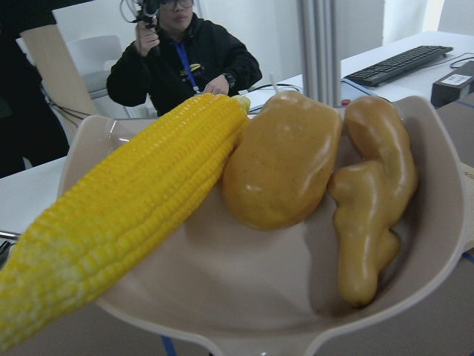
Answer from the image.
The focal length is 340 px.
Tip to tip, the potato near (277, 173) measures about 3.2in.
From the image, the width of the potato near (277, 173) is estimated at 2.1in.
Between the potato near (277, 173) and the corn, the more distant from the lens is the potato.
